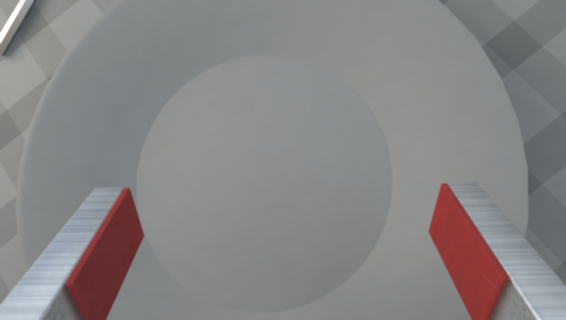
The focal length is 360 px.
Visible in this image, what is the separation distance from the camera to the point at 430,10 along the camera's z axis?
143 mm

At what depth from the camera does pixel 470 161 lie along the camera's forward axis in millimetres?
136

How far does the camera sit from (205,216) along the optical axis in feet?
0.52

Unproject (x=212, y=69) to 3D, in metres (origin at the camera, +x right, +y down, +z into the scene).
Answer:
(-0.033, -0.043, 0.171)

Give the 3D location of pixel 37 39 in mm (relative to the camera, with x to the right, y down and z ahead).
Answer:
(-131, -64, 192)

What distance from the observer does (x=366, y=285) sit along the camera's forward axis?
14.2 cm

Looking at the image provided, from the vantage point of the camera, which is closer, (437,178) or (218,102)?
(437,178)

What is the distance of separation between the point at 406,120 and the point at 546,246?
0.07m

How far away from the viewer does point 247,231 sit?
0.15 m

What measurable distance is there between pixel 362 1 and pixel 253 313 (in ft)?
0.45

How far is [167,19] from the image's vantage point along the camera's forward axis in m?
0.17

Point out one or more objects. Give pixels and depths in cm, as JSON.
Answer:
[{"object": "plate", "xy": [274, 154], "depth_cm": 15.9}]

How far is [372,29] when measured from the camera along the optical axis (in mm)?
154

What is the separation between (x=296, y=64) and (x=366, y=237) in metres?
0.08

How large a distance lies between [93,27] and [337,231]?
140 millimetres

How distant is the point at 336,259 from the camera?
0.15 metres

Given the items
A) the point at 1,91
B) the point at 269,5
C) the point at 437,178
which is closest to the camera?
the point at 437,178
